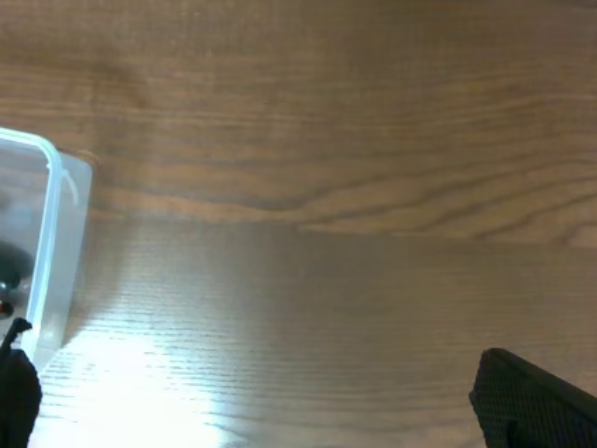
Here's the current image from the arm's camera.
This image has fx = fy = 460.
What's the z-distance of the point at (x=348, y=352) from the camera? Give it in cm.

About 38.6 centimetres.

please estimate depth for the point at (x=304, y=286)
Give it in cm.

About 37.7 centimetres.

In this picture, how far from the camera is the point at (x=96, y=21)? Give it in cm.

About 34.2 centimetres.

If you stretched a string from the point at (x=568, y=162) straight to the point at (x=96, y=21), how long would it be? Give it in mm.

About 395 millimetres.

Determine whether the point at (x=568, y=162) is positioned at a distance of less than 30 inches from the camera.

Yes.

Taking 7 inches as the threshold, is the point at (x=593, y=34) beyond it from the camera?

Yes.

